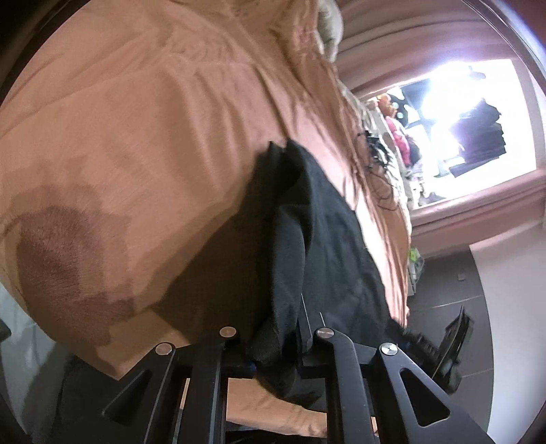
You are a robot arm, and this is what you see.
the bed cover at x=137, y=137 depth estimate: 0.5 ft.
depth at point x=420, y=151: 4.8 ft.
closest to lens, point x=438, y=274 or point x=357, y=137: Point x=357, y=137.
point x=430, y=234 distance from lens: 5.3 ft.
